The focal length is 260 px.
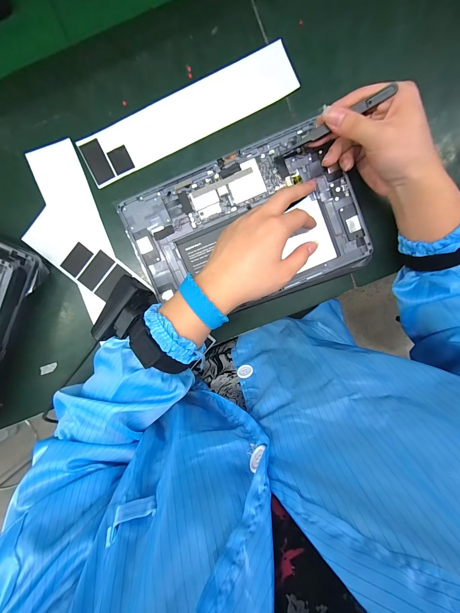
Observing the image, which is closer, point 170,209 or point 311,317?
point 170,209

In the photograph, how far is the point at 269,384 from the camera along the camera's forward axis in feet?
0.92

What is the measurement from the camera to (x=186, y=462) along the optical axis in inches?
8.28

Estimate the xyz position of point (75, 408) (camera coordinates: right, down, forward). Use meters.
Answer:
(-0.144, 0.095, 0.247)

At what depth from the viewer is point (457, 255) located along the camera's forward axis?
0.28 m

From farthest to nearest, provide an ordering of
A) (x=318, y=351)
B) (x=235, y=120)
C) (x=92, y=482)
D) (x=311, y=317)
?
(x=311, y=317)
(x=235, y=120)
(x=318, y=351)
(x=92, y=482)

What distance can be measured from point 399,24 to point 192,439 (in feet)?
1.64

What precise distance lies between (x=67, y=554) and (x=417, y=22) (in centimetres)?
60.8

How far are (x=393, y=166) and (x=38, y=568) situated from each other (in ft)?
1.40

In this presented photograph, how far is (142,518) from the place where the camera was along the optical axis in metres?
0.19

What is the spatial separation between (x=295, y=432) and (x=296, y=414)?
1.6cm

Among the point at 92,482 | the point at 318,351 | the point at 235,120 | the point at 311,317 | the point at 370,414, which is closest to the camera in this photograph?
the point at 370,414

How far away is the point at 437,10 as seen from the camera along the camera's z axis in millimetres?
300

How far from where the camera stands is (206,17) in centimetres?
30.1

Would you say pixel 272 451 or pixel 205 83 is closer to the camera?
pixel 272 451

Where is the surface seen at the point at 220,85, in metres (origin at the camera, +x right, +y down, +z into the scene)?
(-0.011, -0.264, 0.315)

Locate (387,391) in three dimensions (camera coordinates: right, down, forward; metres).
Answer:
(0.136, 0.074, 0.228)

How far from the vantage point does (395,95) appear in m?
0.24

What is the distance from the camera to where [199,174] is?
301 mm

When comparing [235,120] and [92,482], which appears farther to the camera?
[235,120]

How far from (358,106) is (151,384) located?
331 millimetres

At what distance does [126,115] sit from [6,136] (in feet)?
0.47

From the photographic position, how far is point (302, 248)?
0.28 metres
